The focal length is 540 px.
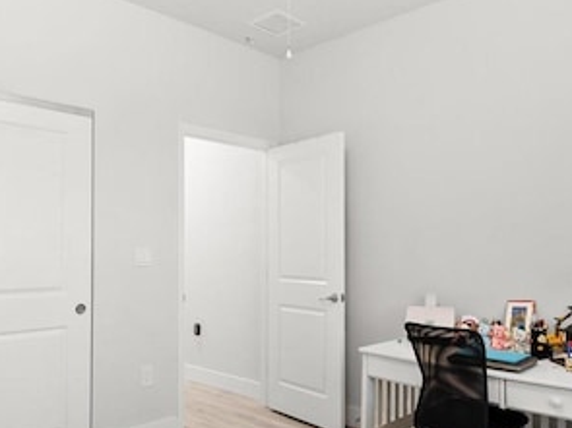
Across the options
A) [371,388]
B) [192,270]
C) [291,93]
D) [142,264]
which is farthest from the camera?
[192,270]

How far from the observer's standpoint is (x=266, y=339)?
4.18 meters

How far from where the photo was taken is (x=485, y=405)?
228 cm

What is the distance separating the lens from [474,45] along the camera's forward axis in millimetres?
3250

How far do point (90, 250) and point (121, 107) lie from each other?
920mm

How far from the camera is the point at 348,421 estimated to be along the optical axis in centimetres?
372

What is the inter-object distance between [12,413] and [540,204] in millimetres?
3099

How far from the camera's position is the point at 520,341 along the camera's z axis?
270cm

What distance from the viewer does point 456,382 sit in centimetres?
238

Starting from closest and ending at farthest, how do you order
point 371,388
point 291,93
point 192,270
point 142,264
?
1. point 371,388
2. point 142,264
3. point 291,93
4. point 192,270

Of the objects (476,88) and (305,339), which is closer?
(476,88)

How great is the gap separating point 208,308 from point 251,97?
2027 mm

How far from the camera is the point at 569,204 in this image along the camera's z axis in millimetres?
2799

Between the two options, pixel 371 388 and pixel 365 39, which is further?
pixel 365 39

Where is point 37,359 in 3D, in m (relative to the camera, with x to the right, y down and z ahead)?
(-1.38, 0.83, 3.07)

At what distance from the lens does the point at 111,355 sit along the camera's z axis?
3.35 m

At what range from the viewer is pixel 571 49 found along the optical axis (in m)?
2.85

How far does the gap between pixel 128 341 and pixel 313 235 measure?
55.6 inches

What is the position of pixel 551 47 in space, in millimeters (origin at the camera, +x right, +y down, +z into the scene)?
(1452, -900, 2923)

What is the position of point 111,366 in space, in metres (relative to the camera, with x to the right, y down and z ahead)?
(-1.07, 0.95, 3.34)

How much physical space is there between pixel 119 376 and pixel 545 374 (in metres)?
2.46

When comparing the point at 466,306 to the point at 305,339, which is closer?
the point at 466,306

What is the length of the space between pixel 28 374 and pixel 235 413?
1.62 metres
